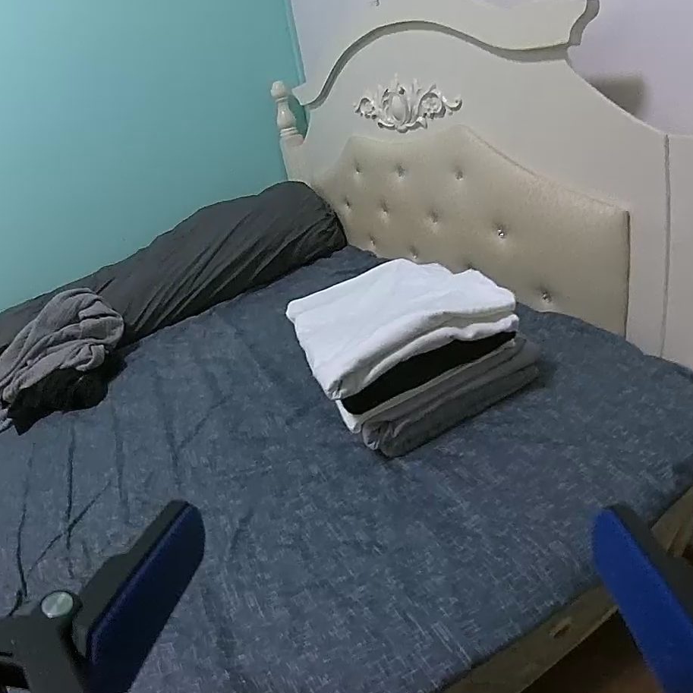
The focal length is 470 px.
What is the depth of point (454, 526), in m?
0.470
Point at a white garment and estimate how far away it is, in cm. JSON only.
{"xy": [401, 310], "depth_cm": 57.0}
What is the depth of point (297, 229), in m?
1.227
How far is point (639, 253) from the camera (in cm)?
58.7
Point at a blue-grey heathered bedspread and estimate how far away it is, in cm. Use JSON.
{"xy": [355, 581], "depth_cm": 43.8}
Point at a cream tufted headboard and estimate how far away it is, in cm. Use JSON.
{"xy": [457, 142], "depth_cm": 78.1}
